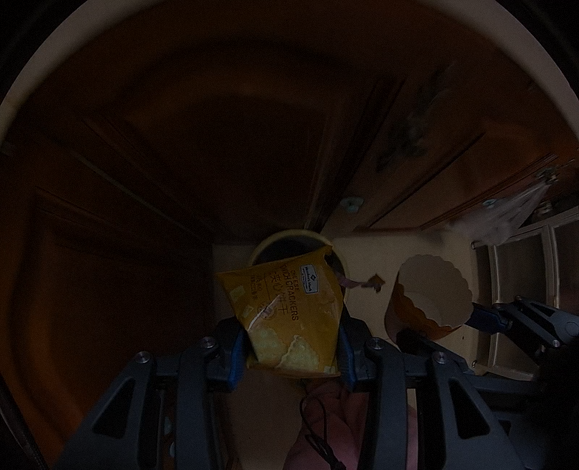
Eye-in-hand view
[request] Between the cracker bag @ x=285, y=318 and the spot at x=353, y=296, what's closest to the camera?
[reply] That's the cracker bag @ x=285, y=318.
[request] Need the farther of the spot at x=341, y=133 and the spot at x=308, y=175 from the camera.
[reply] Farther: the spot at x=308, y=175
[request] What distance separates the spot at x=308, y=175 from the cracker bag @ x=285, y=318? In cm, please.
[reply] Just about 20.0 cm.
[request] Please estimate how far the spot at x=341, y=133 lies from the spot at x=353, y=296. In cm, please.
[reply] They're about 61.6 cm apart.
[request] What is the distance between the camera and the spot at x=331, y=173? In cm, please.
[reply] It's 24.9 cm away.
